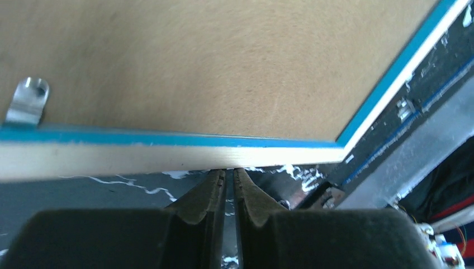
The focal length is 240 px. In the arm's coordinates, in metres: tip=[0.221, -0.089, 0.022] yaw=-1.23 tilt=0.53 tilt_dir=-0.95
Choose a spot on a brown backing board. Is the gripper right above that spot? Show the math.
Brown backing board: at (255, 68)
Going straight down, the gripper lands at: (222, 157)
Error right in the image: about 0.022 m
Error up in the image: about 0.055 m
Image right, in the arm's axes = (cos(yaw), sin(yaw)) = (cos(-1.23), sin(-1.23)) = (0.334, -0.942)
Image up, in the arm's axes = (-sin(yaw), cos(yaw)) = (0.942, 0.334)
Move = error right * image right + error up * image up = 0.022 * (0.334, -0.942) + 0.055 * (0.942, 0.334) = (0.059, -0.002) m
Goal = tip + move = (0.221, -0.089) + (0.059, -0.002) = (0.280, -0.091) m
Distance to move = sqrt(0.059^2 + (-0.002)^2) = 0.059 m
Lined up (within 0.02 m)? 0.059 >= 0.02, so no
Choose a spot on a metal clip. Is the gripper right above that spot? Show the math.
Metal clip: at (32, 92)
Going straight down, the gripper lands at: (222, 157)
Error right in the image: about -0.071 m
Error up in the image: about 0.072 m
Image right, in the arm's axes = (cos(yaw), sin(yaw)) = (cos(-1.23), sin(-1.23)) = (0.334, -0.942)
Image up, in the arm's axes = (-sin(yaw), cos(yaw)) = (0.942, 0.334)
Move = error right * image right + error up * image up = -0.071 * (0.334, -0.942) + 0.072 * (0.942, 0.334) = (0.044, 0.091) m
Goal = tip + move = (0.221, -0.089) + (0.044, 0.091) = (0.265, 0.002) m
Distance to move = sqrt(0.044^2 + 0.091^2) = 0.101 m
Lined up (within 0.02 m)? 0.101 >= 0.02, so no
